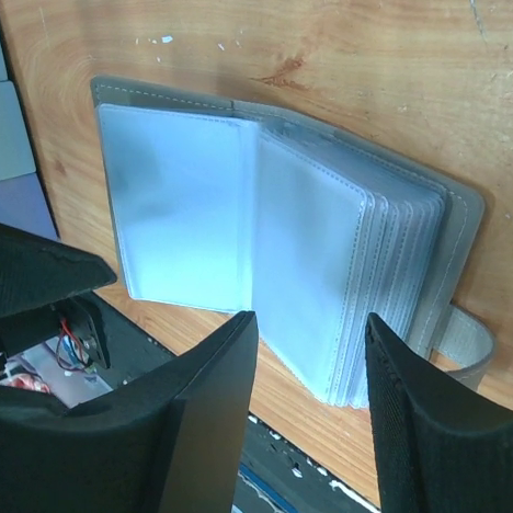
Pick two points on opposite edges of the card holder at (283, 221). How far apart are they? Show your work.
Physical size: about 15.1 cm
Edges: (105, 166), (490, 334)
Size in pixels = sqrt((490 - 105)^2 + (334 - 166)^2) = 420 px
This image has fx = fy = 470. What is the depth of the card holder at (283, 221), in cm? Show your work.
Distance = focal length * physical size / size in pixels = 470 * 15.1 / 420 = 16.9 cm
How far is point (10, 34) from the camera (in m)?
0.323
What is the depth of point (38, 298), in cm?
17.6
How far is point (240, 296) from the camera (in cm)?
21.2
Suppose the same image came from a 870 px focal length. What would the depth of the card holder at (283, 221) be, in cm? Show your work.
Distance = focal length * physical size / size in pixels = 870 * 15.1 / 420 = 31.3 cm
